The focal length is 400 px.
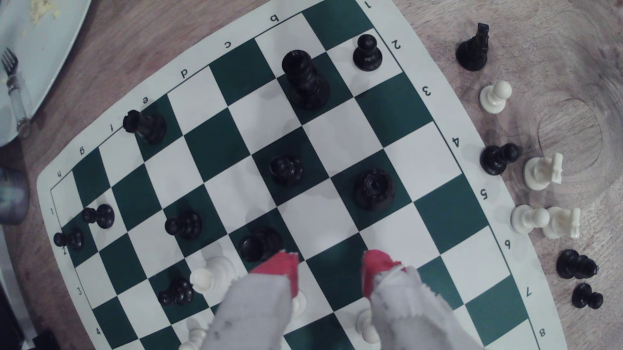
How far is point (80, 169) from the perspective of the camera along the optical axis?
10.52 inches

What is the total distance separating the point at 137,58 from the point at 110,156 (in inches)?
3.16

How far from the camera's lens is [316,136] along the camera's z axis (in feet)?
0.813

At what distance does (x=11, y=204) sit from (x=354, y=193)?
0.306 m

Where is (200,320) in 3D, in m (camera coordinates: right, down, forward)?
(-0.087, 0.094, 0.247)

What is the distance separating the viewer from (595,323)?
0.216m

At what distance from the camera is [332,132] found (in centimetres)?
24.7

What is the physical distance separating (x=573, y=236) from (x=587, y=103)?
111 mm

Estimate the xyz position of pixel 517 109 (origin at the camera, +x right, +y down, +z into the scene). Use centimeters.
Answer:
(12.7, -5.0, 23.7)

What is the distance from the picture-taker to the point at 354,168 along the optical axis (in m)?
0.244

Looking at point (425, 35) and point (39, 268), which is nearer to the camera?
point (425, 35)

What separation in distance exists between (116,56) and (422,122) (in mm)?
245

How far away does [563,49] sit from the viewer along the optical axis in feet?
0.772

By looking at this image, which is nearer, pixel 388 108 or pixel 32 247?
pixel 388 108

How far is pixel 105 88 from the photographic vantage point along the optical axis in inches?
10.67

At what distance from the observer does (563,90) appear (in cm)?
23.4

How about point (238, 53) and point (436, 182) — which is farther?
point (238, 53)

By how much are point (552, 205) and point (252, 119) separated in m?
0.208

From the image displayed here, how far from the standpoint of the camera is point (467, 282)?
23.1 cm

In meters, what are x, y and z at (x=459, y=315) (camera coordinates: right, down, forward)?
(0.084, 0.084, 0.229)

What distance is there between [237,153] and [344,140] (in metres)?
0.069
